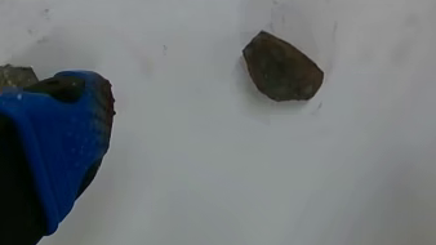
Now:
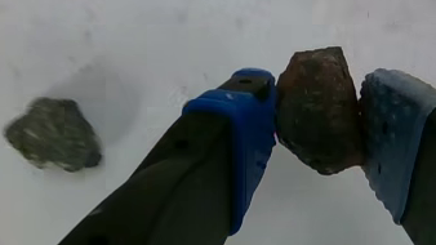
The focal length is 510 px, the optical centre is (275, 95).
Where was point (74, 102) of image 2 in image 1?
[31, 69]
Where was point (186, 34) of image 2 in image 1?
[135, 6]
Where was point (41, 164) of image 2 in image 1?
hidden
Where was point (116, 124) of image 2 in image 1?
hidden
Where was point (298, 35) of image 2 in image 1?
[234, 5]
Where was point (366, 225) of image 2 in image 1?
[303, 174]
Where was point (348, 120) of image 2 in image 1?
moved
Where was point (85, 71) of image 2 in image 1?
[43, 42]
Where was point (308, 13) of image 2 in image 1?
out of view
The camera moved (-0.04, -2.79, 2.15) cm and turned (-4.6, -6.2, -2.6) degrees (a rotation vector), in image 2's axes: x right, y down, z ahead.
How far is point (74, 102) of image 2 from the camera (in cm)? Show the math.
In image 1: (31, 69)
Lens distortion: small
Corrected for the turn = (31, 69) rotated by (4.6, 6.2, 2.6) degrees = (96, 20)
Shift in y = 20 − 102 = -82 px
Pixels from centre = 20 − 95 = -75 px
Depth = (focal length × move down − pixels from centre × move ahead) / shift = (510 × (-2.79) − (-75) × 2.15) / (-82) = (-1422.9 − (-161.25)) / (-82) = -1261.65 / (-82) = 15.4 cm
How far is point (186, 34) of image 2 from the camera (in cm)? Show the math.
In image 1: (135, 6)
Lens distortion: small
Corrected for the turn = (135, 6) rotated by (4.6, 6.2, 2.6) degrees = (196, -39)
Shift in y = -39 − 34 = -73 px
Pixels from centre = -39 − 95 = -134 px
Depth = (focal length × move down − pixels from centre × move ahead) / shift = (510 × (-2.79) − (-134) × 2.15) / (-73) = (-1422.9 − (-288.1)) / (-73) = -1134.8 / (-73) = 15.5 cm
